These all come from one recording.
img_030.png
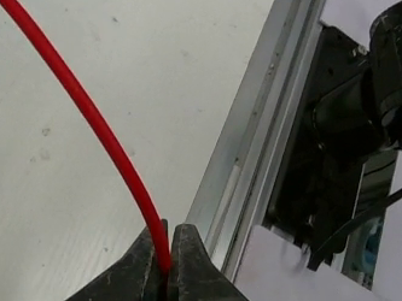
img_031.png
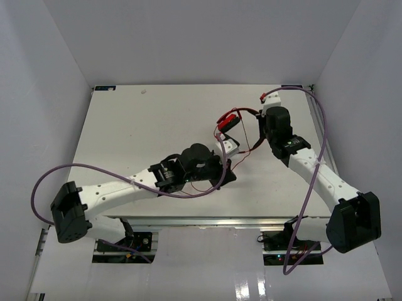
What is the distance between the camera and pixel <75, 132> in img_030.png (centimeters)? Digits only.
29.5
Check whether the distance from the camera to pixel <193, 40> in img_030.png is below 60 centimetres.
yep
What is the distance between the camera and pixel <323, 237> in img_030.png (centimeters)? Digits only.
35.4
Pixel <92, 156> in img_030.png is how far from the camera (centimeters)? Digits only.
29.6
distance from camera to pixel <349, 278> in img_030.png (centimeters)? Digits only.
36.3
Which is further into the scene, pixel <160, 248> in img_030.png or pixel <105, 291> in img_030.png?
pixel <160, 248> in img_030.png
